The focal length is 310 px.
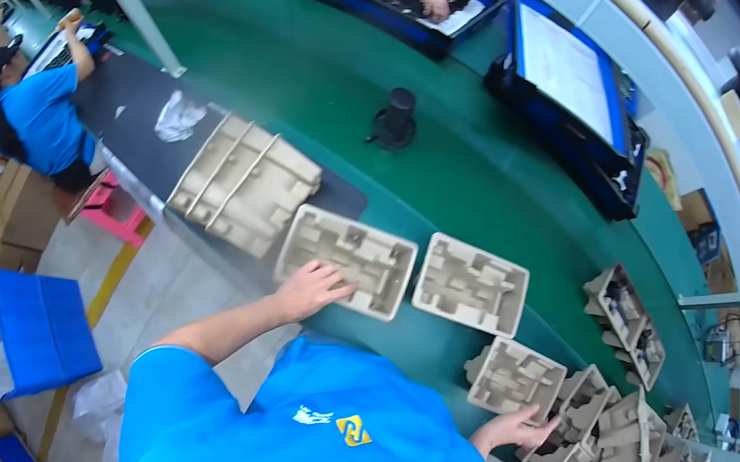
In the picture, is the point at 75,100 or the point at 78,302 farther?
the point at 78,302

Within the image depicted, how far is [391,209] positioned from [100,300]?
1.65m

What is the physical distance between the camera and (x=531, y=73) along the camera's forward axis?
2.524 feet

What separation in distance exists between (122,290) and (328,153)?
1401 millimetres

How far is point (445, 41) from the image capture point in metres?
0.82

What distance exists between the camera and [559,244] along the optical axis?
758 millimetres

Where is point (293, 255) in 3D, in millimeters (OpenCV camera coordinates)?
(-150, 48, 597)

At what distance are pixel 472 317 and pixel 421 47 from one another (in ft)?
2.48

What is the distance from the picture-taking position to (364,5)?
32.12 inches

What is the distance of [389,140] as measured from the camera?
674mm

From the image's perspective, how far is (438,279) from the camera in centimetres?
64.8

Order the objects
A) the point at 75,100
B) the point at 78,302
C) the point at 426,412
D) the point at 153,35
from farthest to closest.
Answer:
the point at 78,302 → the point at 75,100 → the point at 153,35 → the point at 426,412

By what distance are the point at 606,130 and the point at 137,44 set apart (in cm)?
167.6

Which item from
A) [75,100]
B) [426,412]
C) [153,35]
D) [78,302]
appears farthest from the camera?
[78,302]

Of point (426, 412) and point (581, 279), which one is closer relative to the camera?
point (426, 412)

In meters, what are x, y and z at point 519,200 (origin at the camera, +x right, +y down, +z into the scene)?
(0.411, -0.091, 0.781)

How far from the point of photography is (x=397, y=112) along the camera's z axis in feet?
2.04

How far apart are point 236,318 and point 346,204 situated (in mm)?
367

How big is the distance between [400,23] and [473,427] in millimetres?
1189

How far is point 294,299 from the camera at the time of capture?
47.6 cm

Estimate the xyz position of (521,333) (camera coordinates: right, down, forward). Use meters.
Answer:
(0.413, 0.260, 0.722)

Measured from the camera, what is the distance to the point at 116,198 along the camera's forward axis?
1359mm
